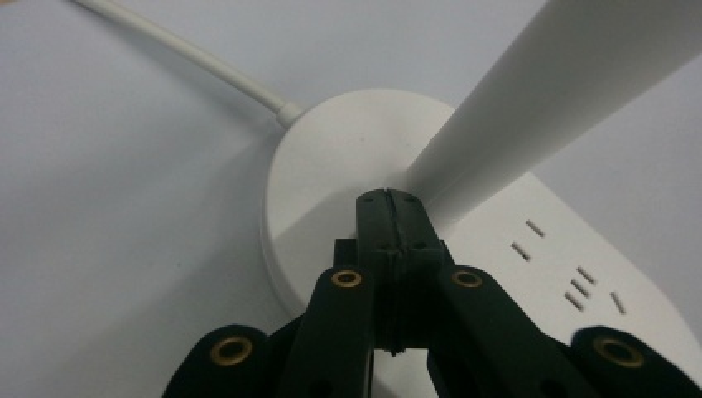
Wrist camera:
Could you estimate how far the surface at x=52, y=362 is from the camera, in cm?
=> approximately 10.2 cm
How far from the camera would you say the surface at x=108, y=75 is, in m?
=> approximately 0.144 m
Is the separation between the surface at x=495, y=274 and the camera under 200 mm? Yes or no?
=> yes
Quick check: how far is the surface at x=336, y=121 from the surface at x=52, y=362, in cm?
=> approximately 11.2 cm
